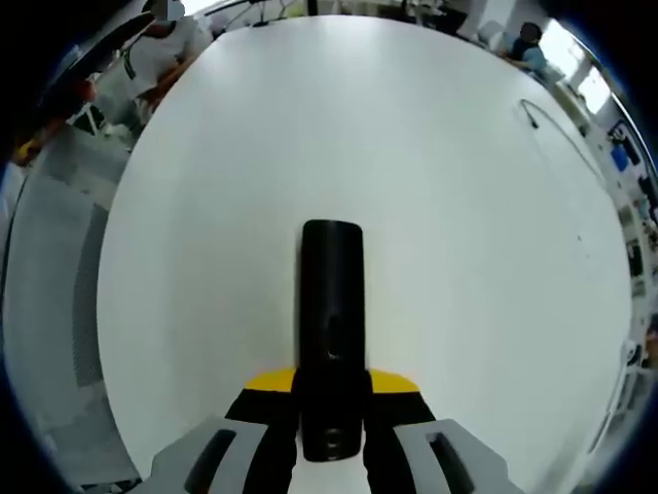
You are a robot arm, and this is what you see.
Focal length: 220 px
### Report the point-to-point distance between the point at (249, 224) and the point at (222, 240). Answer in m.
0.023m

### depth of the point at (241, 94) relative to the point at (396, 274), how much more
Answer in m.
0.045m

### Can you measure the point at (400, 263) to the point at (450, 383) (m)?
0.093m

